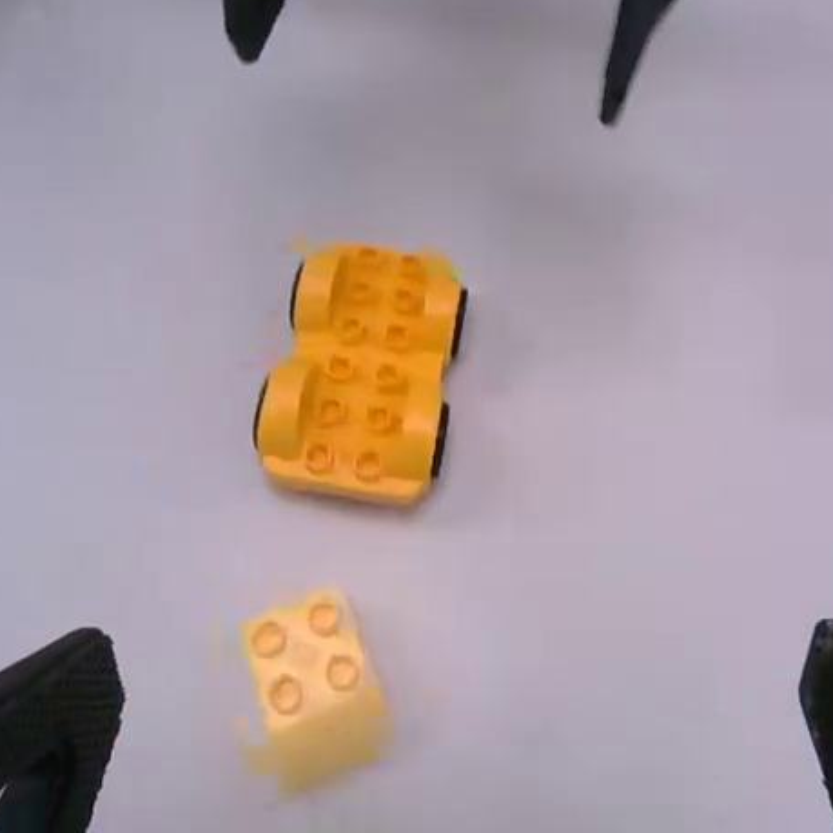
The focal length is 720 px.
the block lateral displacement = left by 4 cm
fingertips to the block along approach axis = 7 cm
up/down move to align with the block (tool frame) = down by 8 cm
